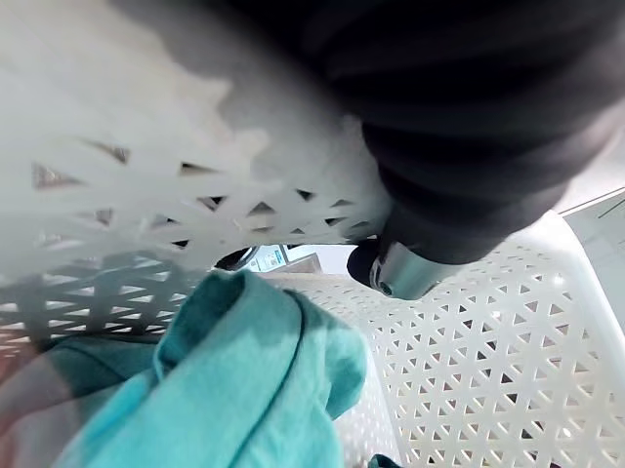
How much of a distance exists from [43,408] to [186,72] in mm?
121

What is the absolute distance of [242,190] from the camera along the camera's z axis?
6.5 centimetres

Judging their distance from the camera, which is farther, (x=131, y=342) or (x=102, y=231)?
(x=131, y=342)

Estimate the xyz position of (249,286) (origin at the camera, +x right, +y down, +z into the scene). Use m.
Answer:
(-0.023, 0.014, 0.097)

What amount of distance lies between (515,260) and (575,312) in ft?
0.115

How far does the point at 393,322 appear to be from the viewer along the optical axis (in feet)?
0.767

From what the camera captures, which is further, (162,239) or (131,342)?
(131,342)

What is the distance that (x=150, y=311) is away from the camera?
10.5 centimetres

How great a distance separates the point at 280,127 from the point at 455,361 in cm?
19.5

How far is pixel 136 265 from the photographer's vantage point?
0.078 meters

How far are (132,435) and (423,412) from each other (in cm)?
19.8

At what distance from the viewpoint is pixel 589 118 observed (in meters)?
0.045

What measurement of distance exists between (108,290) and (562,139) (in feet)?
0.367

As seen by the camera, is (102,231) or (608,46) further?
(102,231)

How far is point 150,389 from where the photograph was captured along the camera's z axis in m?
0.080

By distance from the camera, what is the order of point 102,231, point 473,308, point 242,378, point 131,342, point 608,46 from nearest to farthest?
point 608,46
point 102,231
point 242,378
point 131,342
point 473,308

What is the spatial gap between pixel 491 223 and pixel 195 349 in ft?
0.268

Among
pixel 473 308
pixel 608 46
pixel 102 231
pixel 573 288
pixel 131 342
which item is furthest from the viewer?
pixel 473 308

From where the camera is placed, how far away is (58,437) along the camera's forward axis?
0.087 m

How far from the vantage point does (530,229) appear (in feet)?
0.461

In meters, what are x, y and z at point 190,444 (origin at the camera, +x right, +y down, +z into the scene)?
(-0.031, 0.049, 0.073)

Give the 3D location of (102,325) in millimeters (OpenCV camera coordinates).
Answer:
(-76, 28, 104)

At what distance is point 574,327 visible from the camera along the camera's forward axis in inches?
5.62
